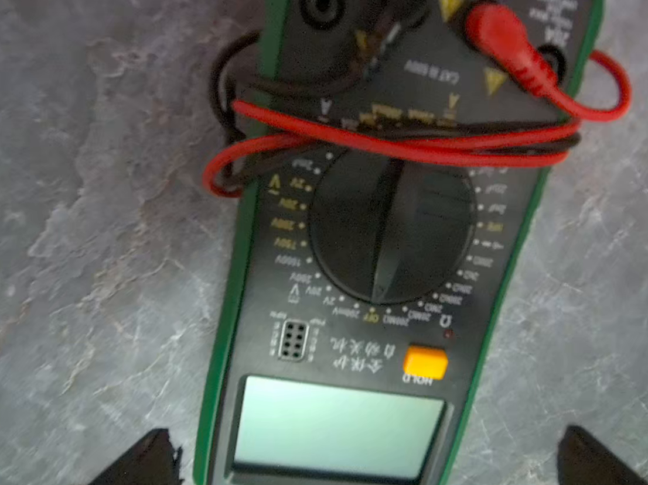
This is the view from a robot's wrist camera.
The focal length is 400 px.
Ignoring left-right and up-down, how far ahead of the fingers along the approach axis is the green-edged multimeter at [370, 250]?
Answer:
It's 2.9 cm.
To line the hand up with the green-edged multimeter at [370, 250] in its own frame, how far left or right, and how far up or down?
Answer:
Go 0.2 cm right and 3.6 cm up.
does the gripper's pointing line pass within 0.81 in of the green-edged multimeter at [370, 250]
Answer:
No
